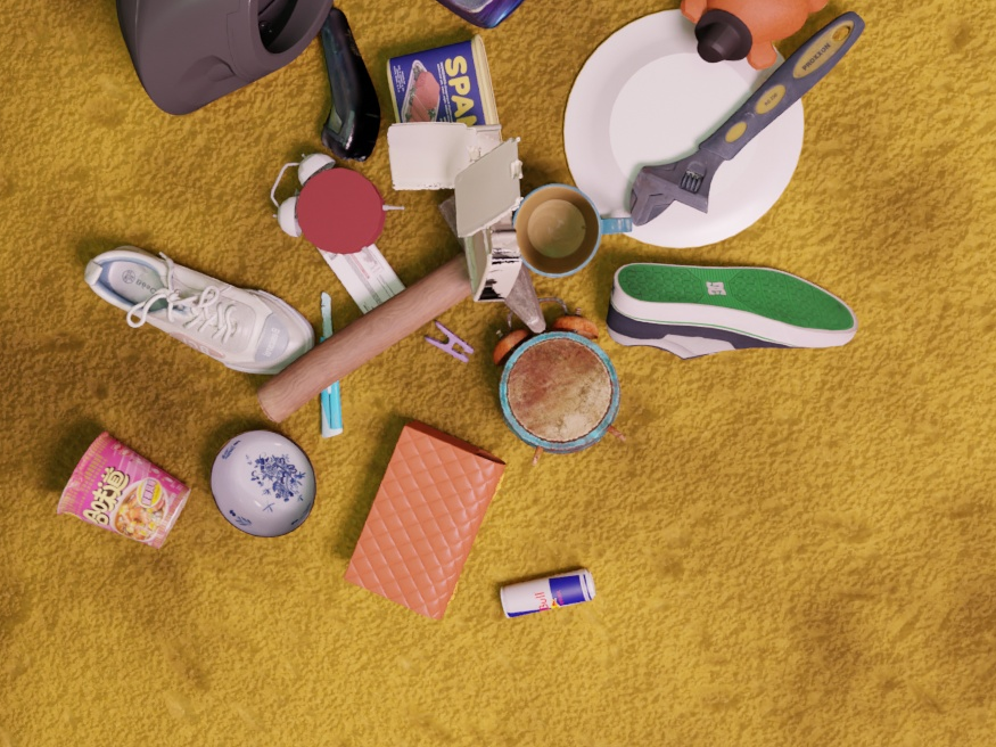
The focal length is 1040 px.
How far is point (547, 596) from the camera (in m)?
1.059
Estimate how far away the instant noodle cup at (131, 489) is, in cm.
109.7
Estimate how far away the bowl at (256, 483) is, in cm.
109.3
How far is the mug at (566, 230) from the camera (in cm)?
99.3
